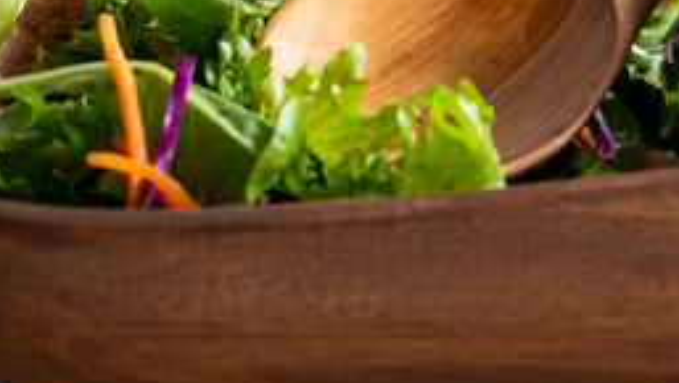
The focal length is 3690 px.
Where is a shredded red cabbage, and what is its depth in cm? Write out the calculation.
Location: (173, 114)
Opposite edges: (151, 196), (188, 56)
Size in the image = √((188 − 151)² + (196 − 56)²) = 145 px
Actual size ≈ 3.6 cm
Depth = focal length × actual size ÷ size in the image = 3690 × 3.6 ÷ 145 = 91.6 cm
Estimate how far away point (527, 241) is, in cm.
87.8
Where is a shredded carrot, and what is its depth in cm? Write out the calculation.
Location: (125, 104)
Opposite edges: (107, 11), (141, 199)
Size in the image = √((141 − 107)² + (199 − 11)²) = 191 px
Actual size ≈ 4.7 cm
Depth = focal length × actual size ÷ size in the image = 3690 × 4.7 ÷ 191 = 90.8 cm
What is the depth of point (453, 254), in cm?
87.6
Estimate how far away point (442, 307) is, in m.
0.885
